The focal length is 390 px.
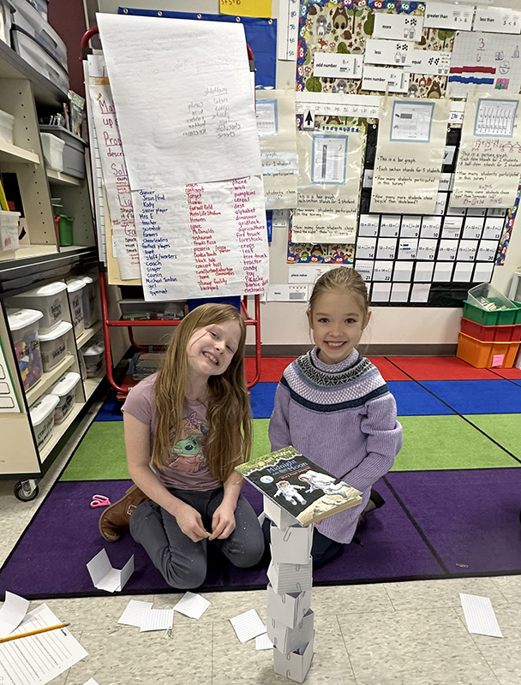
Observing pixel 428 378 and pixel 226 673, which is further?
pixel 428 378

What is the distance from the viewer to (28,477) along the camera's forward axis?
1331 mm

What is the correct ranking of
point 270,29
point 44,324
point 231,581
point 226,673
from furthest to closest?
1. point 270,29
2. point 44,324
3. point 231,581
4. point 226,673

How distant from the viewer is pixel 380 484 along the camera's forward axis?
4.86ft

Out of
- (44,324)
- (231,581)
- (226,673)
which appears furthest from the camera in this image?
(44,324)

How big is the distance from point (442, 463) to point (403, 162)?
6.01ft

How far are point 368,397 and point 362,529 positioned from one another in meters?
0.53

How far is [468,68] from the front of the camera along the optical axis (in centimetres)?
230

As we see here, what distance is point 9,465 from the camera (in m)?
1.32

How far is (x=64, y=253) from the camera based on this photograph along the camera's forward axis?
1.63 meters

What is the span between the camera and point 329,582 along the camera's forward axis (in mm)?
1067

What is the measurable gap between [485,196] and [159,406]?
2.58 meters

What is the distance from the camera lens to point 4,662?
2.78 ft

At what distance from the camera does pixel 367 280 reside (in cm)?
271

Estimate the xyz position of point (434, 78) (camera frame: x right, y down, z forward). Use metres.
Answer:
(1.05, -1.59, 2.31)

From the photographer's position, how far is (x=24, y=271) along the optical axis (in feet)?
4.09

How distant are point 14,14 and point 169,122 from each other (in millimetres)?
609

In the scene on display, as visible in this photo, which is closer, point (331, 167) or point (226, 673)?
point (226, 673)

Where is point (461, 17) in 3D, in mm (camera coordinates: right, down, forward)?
(1152, -1864, 2207)

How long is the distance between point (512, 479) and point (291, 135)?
2096 millimetres

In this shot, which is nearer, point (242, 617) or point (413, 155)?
point (242, 617)

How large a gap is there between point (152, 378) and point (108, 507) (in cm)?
50

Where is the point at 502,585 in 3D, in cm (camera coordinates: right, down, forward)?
(67, 68, 107)
